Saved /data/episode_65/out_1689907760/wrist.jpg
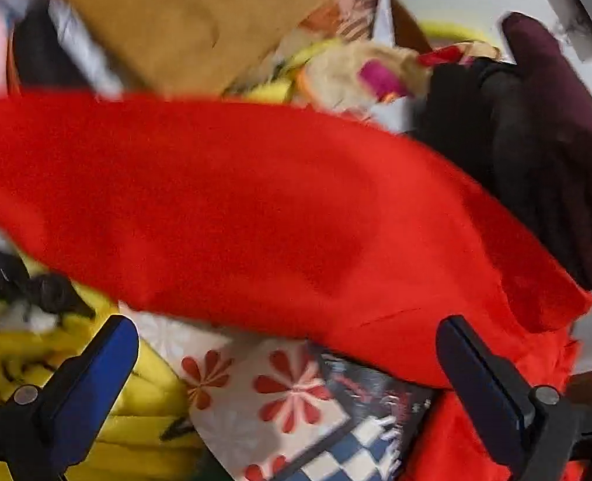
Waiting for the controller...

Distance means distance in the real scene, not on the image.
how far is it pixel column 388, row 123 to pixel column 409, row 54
24.7 cm.

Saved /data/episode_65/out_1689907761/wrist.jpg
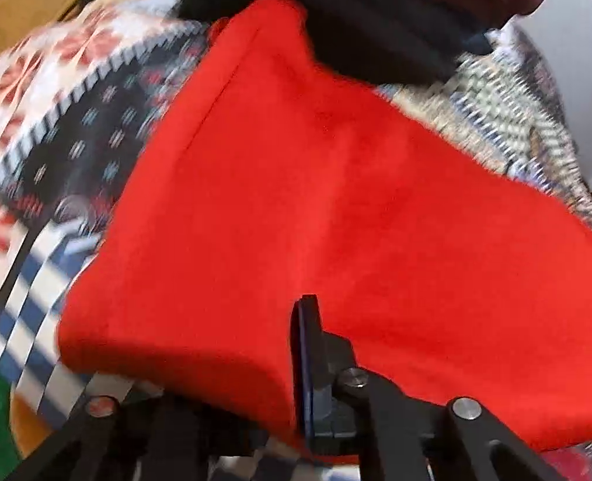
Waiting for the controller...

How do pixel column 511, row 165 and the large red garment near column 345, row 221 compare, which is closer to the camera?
The large red garment near column 345, row 221.

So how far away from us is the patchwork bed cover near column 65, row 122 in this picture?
14.8 cm.

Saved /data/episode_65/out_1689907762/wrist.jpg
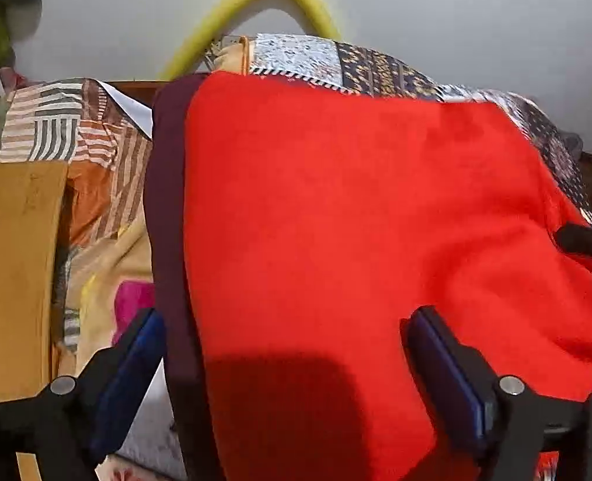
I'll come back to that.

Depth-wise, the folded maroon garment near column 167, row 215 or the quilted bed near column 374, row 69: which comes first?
The folded maroon garment.

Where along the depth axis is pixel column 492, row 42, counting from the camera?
110.5 cm.

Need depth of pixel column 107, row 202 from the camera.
54.7 cm.

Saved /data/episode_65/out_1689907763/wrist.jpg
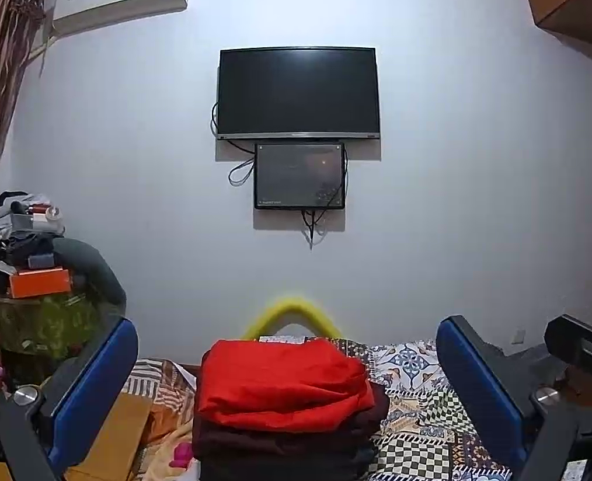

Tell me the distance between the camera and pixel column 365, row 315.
166.2 cm.

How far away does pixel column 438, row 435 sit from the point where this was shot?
56.0 cm.

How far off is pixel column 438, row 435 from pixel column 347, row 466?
22.0 cm.

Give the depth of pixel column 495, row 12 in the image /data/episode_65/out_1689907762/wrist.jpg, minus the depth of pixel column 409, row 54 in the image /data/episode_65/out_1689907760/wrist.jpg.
47.5 cm.

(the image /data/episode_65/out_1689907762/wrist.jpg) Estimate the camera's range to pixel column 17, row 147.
51.5 cm.

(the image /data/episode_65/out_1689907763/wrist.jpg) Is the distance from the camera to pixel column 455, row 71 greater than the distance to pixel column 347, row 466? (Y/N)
Y.

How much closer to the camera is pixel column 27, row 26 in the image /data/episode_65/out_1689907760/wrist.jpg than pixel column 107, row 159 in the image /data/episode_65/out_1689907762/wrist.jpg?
36.7 cm.

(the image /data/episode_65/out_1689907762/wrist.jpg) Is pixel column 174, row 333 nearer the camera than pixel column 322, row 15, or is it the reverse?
Pixel column 174, row 333.

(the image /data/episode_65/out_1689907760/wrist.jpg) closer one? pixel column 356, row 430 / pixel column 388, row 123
Pixel column 356, row 430.

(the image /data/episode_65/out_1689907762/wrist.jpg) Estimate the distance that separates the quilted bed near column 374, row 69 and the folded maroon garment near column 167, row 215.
44.6 cm.

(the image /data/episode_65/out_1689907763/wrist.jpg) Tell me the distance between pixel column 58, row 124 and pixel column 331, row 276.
164.6 cm.

